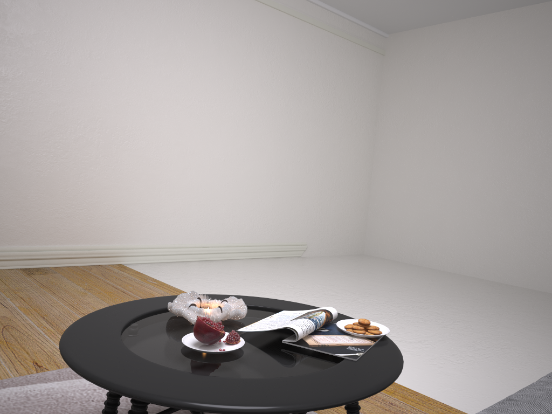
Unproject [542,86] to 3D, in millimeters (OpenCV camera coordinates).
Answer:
(2763, -1354, 5346)

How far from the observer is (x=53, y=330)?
2552 millimetres

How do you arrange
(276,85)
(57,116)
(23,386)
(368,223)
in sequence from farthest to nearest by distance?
(368,223) → (276,85) → (57,116) → (23,386)

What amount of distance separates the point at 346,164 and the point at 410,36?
78.2 inches

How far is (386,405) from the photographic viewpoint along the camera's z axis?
2015mm

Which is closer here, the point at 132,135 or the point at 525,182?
the point at 132,135

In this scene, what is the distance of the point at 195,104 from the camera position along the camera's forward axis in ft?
16.2

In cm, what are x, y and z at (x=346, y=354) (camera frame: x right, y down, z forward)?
(14, 39, 128)

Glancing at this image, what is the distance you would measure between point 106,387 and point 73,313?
2.13 m

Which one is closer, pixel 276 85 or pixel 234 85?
pixel 234 85

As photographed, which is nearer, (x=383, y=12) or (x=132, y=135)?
(x=132, y=135)

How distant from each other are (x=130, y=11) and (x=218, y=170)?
5.73 feet

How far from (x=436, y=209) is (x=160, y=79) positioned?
3754 millimetres

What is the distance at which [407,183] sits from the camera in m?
6.58

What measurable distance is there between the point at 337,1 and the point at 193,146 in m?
2.64

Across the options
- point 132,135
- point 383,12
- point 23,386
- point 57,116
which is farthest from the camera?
point 383,12

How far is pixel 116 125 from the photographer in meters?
4.38

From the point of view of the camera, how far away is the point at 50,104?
13.1 ft

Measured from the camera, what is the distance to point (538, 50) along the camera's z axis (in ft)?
17.7

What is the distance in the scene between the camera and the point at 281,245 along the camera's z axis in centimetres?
591

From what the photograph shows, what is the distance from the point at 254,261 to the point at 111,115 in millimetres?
2214

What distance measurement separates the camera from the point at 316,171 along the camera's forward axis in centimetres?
623

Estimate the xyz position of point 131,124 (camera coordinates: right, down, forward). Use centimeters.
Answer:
(-153, -78, 448)
